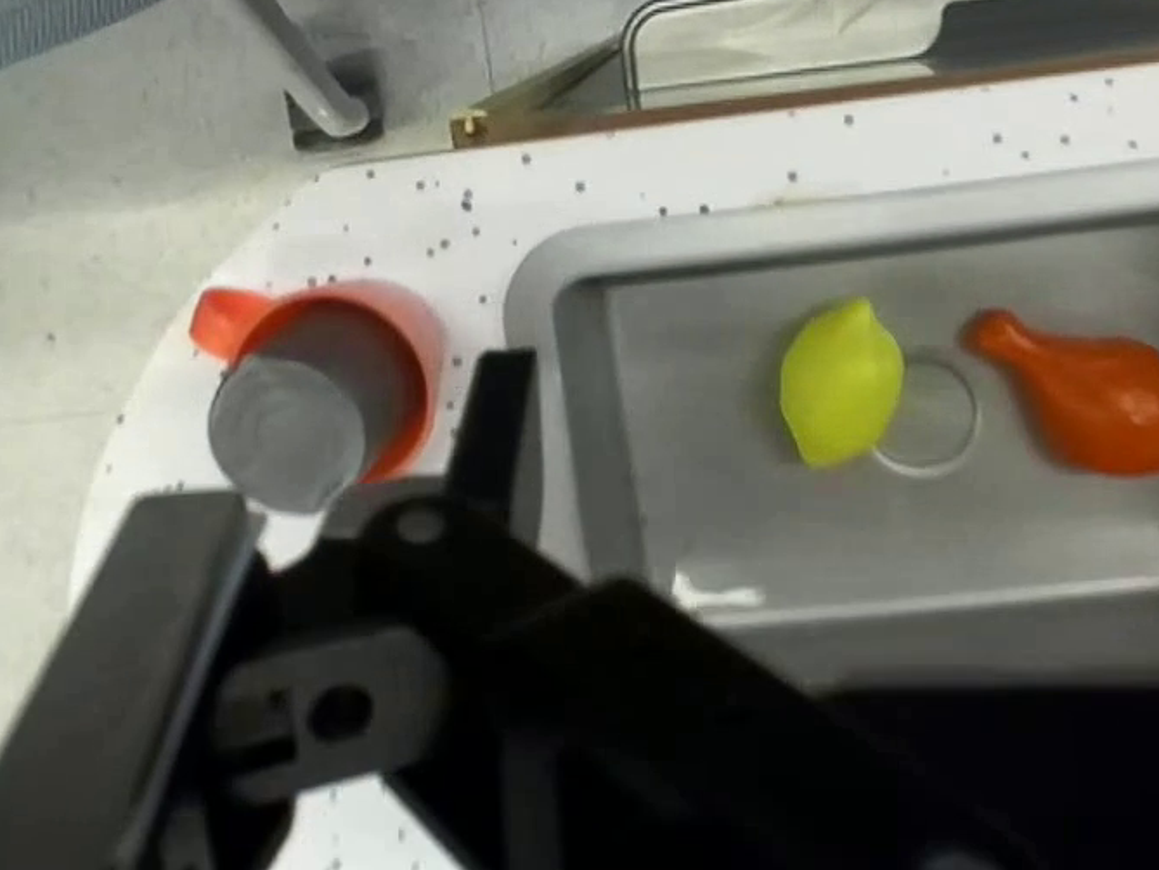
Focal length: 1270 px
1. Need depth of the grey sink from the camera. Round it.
About 17 inches
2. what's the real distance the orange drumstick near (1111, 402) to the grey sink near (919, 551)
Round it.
About 4 inches
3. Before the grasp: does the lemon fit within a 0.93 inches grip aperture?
No
